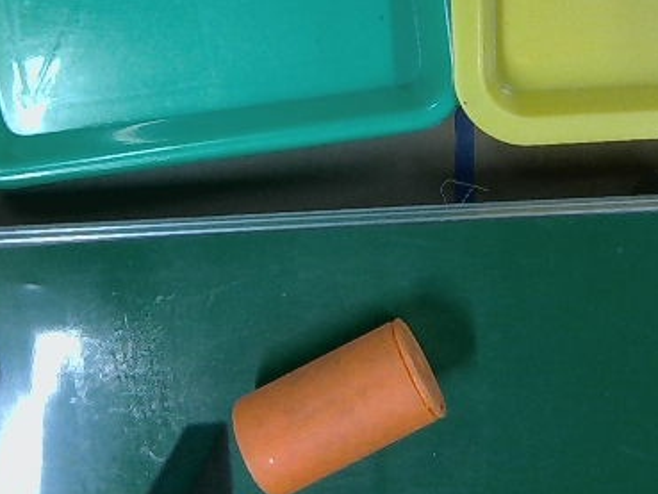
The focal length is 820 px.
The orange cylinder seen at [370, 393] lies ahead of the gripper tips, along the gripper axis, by 7.2in.
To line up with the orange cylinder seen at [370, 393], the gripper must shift left.
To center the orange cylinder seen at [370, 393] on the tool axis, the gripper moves 1.3in to the left and 2.6in down.
